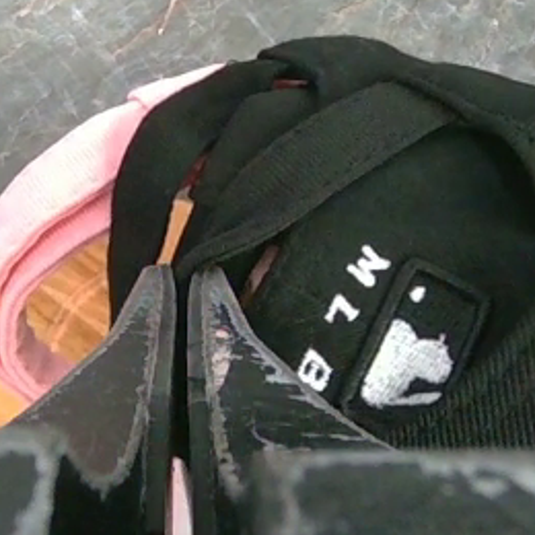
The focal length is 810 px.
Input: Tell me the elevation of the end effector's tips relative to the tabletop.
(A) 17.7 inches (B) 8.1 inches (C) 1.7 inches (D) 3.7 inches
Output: (B)
